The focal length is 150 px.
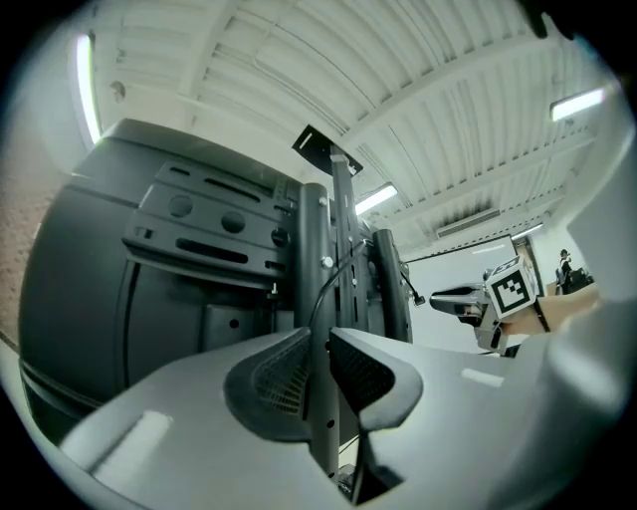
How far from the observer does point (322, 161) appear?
1.632 ft

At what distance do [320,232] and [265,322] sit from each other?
0.15 metres

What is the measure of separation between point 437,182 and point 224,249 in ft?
8.94

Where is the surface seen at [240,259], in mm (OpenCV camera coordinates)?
(-93, 4, 170)

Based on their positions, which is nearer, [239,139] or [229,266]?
[229,266]

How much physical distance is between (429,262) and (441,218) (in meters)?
2.26

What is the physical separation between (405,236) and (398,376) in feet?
12.42

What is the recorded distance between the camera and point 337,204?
314 millimetres

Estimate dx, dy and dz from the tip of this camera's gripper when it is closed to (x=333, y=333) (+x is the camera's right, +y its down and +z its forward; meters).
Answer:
(0.004, 0.002, -0.010)

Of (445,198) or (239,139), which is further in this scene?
(445,198)

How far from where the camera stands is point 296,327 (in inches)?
6.13

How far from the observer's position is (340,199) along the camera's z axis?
12.90 inches

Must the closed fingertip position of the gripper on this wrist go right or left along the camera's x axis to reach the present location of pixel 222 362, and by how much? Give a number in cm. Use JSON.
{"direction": "left", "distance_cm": 5.4}

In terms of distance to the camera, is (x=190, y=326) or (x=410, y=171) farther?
(x=410, y=171)

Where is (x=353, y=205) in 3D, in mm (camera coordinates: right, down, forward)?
(91, -126, 361)

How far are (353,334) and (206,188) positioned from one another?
22.6 centimetres

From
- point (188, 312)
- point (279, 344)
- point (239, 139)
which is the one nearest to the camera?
point (279, 344)

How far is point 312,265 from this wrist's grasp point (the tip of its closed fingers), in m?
0.07

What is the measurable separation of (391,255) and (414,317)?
3.862 ft

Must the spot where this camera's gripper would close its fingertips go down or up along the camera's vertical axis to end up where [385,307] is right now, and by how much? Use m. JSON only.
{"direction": "down", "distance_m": 0.054}

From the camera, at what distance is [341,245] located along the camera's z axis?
0.28m

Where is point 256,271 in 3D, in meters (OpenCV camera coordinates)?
(-0.073, 0.019, 0.171)

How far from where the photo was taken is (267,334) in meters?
0.20

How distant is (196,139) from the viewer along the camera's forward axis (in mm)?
258

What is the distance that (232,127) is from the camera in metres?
1.12

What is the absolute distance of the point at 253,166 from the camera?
339mm

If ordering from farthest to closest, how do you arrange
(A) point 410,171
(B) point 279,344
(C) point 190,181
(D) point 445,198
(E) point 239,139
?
1. (D) point 445,198
2. (A) point 410,171
3. (E) point 239,139
4. (C) point 190,181
5. (B) point 279,344
